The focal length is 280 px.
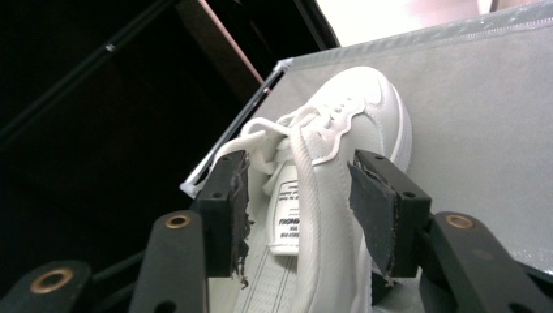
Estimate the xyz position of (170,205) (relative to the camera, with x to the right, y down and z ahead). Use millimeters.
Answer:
(-473, 218, 1273)

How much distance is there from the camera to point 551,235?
0.463ft

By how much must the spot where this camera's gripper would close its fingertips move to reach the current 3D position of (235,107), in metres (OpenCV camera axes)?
(-0.213, -0.262, 1.343)

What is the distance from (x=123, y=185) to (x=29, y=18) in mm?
626

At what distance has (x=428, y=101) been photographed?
24.9 cm

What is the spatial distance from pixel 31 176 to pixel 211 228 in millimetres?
1169

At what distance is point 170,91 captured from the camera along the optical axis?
1226mm

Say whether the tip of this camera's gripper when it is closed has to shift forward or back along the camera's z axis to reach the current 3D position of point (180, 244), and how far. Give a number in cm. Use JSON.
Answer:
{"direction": "back", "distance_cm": 4.9}

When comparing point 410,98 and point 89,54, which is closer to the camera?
point 410,98

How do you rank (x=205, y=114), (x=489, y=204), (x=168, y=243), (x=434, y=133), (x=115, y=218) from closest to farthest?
(x=168, y=243) < (x=489, y=204) < (x=434, y=133) < (x=115, y=218) < (x=205, y=114)

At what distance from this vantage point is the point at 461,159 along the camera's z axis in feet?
0.643

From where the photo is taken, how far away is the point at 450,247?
0.061 m

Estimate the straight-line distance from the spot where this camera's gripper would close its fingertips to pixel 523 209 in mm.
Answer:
137

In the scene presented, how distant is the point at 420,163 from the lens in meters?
0.213

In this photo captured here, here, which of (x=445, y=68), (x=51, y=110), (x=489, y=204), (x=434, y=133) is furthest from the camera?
(x=51, y=110)

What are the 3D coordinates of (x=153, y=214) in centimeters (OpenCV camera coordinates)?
(-53.1, 25.0, 122.9)

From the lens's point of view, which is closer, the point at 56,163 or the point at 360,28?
the point at 56,163

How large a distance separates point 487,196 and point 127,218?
4.117 feet

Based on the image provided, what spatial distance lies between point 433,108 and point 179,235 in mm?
241

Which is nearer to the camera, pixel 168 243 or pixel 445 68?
pixel 168 243

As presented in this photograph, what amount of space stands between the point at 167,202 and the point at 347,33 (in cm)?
108.9

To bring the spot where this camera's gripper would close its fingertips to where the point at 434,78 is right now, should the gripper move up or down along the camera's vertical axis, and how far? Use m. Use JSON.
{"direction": "up", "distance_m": 0.081}

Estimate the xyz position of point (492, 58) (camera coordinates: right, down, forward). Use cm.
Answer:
(18.4, -8.4, 23.7)

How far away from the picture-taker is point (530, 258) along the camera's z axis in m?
0.140

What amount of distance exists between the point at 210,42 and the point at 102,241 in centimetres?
97.8

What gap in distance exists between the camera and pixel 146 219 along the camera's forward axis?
121.2cm

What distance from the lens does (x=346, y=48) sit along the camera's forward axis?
0.395 m
